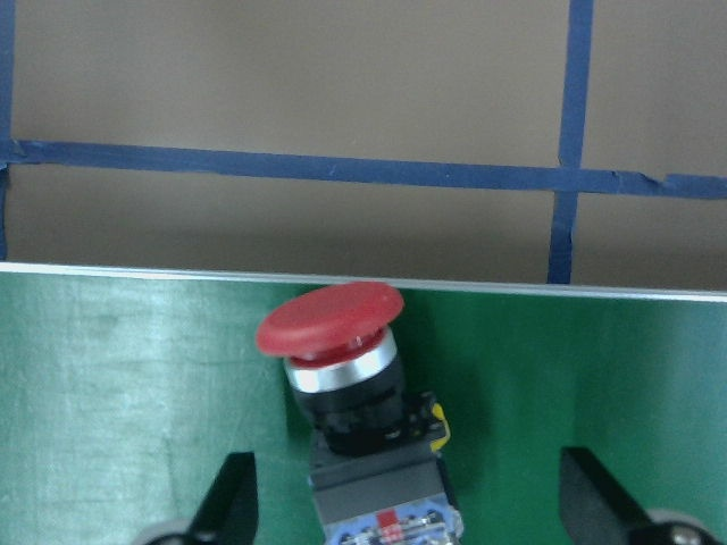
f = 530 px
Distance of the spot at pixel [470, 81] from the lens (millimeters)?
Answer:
219 millimeters
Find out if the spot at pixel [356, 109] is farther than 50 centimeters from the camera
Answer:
No
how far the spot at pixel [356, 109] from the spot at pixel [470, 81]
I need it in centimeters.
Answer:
4.9 centimeters
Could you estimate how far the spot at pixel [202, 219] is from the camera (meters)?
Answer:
0.224 meters
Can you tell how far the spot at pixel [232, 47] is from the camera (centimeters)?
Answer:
21.8 centimeters
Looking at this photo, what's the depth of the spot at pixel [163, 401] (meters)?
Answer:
0.160 meters
